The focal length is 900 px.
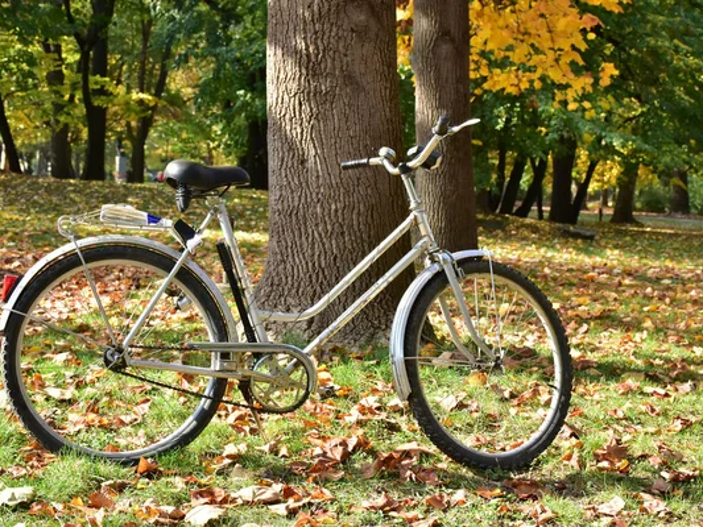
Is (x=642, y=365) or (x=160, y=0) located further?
(x=160, y=0)

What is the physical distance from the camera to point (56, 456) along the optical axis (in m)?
3.51

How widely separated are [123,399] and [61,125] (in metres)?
20.0

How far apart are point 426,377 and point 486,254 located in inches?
23.1

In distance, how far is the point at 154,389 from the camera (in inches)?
166

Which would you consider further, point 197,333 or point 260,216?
point 260,216

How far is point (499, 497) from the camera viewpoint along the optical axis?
3449mm

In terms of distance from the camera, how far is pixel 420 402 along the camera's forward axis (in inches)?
142

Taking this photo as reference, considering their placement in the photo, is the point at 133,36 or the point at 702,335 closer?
the point at 702,335

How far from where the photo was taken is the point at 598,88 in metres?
14.4

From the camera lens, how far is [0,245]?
1001cm

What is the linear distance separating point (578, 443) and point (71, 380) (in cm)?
228

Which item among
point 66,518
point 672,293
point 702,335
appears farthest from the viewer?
point 672,293

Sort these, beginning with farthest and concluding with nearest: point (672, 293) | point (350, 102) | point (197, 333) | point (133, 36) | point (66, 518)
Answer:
point (133, 36), point (672, 293), point (350, 102), point (197, 333), point (66, 518)

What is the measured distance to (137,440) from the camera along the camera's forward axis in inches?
148

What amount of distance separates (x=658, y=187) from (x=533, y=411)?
40137 mm

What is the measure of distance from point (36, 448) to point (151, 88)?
28.5 metres

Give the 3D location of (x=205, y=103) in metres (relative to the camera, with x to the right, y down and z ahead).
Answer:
(-3.35, -3.67, 20.66)

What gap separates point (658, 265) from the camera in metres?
12.3

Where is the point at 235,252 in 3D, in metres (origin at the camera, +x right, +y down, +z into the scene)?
(-0.47, -0.05, 3.64)

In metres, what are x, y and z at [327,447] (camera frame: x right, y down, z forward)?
(-0.10, 0.77, 3.77)

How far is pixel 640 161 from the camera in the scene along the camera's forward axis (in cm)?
1940

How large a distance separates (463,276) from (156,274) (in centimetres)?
126
